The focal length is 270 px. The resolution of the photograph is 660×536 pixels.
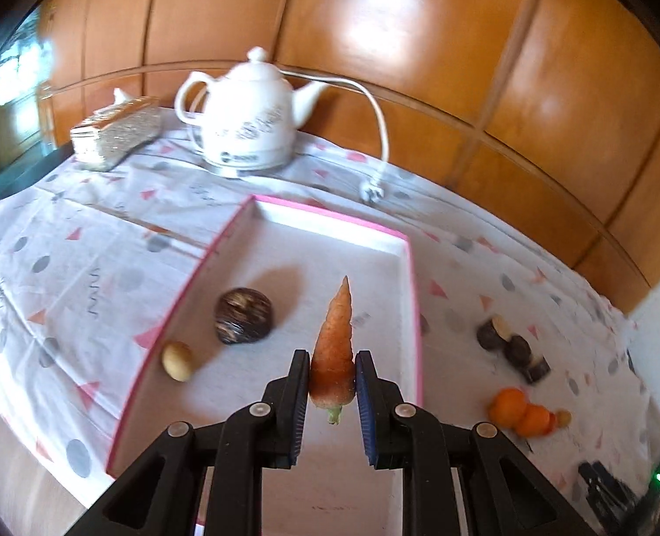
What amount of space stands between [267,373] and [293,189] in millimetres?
241

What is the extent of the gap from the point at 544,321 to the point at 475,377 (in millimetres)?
220

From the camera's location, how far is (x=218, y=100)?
0.297 metres

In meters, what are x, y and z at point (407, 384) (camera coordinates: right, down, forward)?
(0.059, 0.088, 0.186)

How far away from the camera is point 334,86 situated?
391 millimetres

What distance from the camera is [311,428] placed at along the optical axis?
0.525 feet

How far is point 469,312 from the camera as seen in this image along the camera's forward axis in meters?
0.284

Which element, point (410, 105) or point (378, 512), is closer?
point (378, 512)

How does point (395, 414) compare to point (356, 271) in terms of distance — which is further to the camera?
point (356, 271)

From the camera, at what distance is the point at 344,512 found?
0.120 meters

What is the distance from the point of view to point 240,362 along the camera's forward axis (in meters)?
0.182

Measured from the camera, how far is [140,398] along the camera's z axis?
5.03 inches

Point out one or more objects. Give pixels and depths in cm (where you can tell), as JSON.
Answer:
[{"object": "white teapot", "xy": [249, 118], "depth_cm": 31.0}, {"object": "pink-rimmed white tray", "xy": [409, 289], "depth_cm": 24.7}, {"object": "glittery box", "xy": [113, 131]}, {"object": "orange carrot", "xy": [335, 346], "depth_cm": 10.7}, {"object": "dark round fruit", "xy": [242, 315], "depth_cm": 18.4}]

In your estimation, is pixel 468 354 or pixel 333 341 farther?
pixel 468 354

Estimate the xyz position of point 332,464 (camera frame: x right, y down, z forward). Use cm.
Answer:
(0.1, 13.0, 14.4)

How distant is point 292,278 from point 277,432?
0.627ft

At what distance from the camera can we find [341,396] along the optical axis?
3.80 inches

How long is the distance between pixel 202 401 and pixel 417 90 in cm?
49.5
